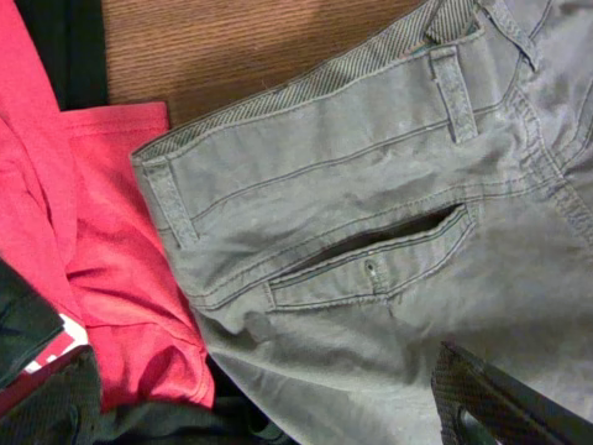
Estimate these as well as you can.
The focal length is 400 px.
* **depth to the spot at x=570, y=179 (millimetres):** 251
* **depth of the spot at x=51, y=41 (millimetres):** 205
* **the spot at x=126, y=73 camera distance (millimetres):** 223
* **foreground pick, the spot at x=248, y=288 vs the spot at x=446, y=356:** spot at x=446, y=356
